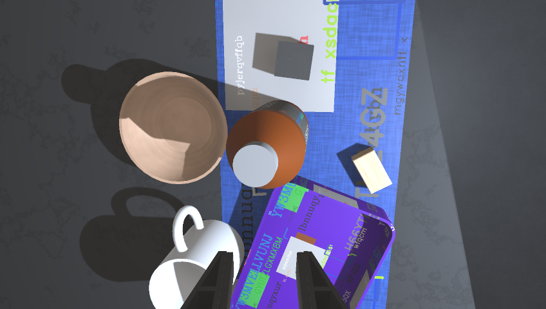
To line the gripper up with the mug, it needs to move 2.9 inches left.
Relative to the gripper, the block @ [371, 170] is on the right.
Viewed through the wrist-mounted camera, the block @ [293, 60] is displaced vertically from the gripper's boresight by 0.2 inches up.
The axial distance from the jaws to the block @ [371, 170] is 8.8 inches.
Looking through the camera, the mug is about 13.6 inches away.
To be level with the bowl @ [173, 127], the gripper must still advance 11.0 inches.
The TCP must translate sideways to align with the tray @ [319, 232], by 2.4 inches right.
